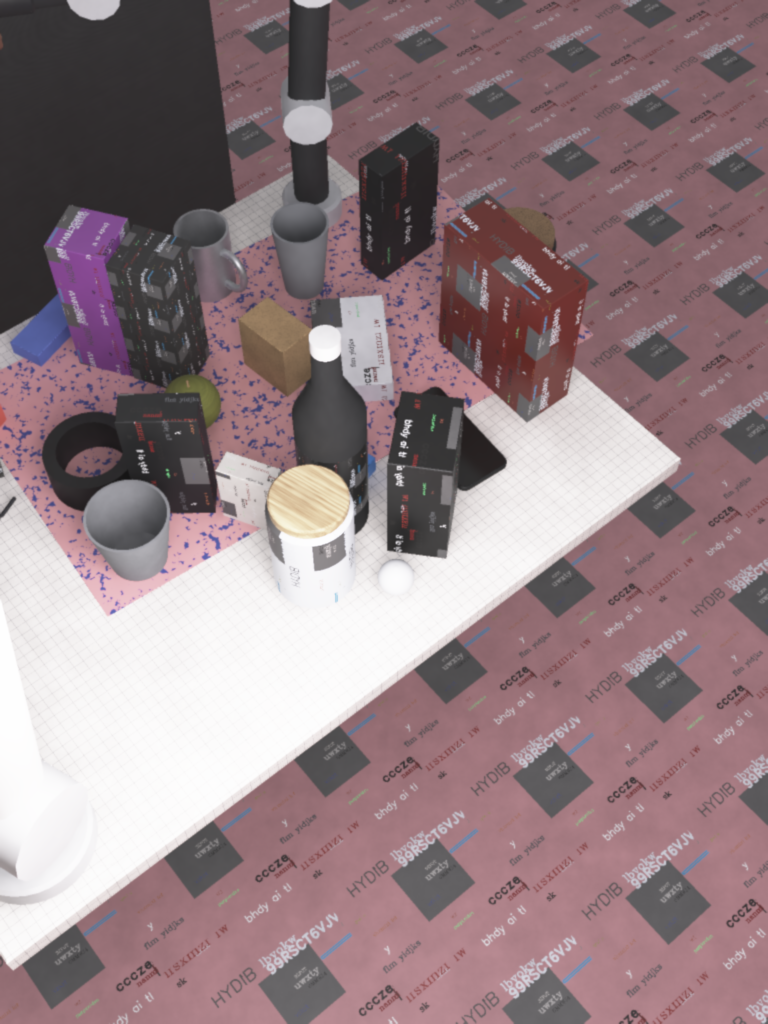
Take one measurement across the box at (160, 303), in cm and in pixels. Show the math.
Real size ≈ 9.4 cm
Opposite edges: (117, 311), (199, 297)
Size in pixels = √((199 − 117)² + (311 − 297)²) = 83 px
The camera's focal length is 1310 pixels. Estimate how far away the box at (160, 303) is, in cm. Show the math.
Distance = focal length × real size ÷ size in pixels = 1310 × 9.4 ÷ 83 = 148.4 cm
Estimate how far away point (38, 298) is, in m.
2.02
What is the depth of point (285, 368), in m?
1.52
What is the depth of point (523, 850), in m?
1.92
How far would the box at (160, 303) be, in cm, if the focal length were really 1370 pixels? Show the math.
Distance = focal length × real size ÷ size in pixels = 1370 × 9.4 ÷ 83 = 155.2 cm
